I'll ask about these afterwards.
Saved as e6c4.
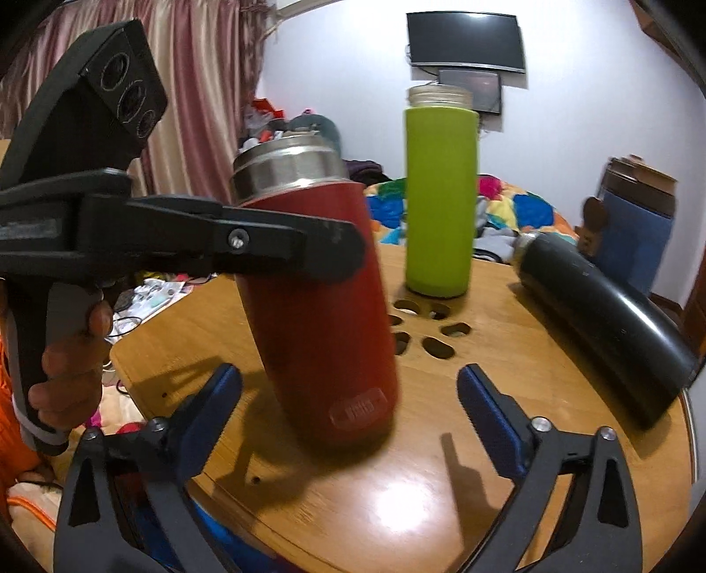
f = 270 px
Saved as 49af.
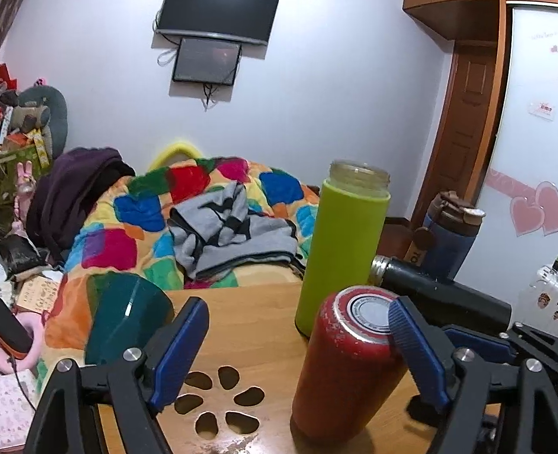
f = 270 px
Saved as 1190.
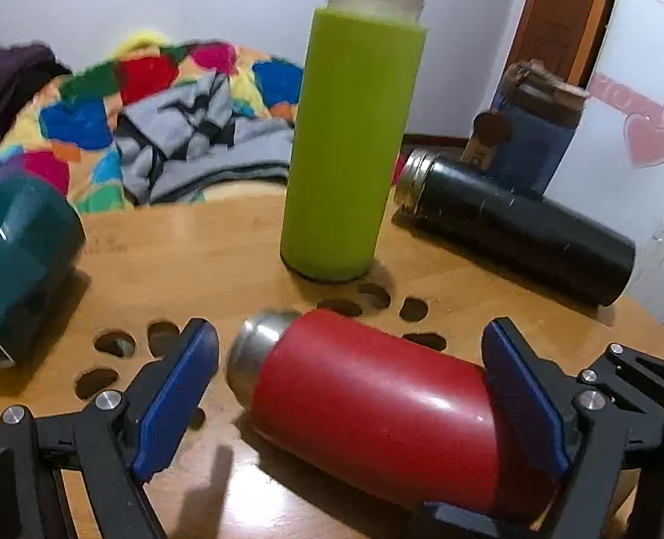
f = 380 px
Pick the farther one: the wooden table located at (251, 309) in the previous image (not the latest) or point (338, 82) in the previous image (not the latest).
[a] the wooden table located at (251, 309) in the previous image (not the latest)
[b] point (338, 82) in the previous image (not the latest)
b
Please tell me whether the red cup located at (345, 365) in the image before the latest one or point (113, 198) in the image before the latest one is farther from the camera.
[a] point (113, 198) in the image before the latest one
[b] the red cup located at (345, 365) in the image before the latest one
a
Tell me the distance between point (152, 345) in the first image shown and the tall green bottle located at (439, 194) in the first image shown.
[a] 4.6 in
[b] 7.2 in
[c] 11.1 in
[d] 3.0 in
c
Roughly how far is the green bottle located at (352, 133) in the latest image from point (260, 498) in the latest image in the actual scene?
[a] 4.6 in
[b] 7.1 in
b
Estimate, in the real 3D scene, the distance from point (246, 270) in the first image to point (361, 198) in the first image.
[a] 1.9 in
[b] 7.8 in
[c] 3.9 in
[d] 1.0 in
a
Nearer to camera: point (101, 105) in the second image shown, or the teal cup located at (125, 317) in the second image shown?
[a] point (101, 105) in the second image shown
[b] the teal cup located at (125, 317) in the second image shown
b
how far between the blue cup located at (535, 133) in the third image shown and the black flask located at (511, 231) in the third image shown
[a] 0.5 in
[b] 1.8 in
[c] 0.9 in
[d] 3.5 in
d
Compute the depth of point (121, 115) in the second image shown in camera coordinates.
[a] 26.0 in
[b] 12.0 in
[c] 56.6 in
c
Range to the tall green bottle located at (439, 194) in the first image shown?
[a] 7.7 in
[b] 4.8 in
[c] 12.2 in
a
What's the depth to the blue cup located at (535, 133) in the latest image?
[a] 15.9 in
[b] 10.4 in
b
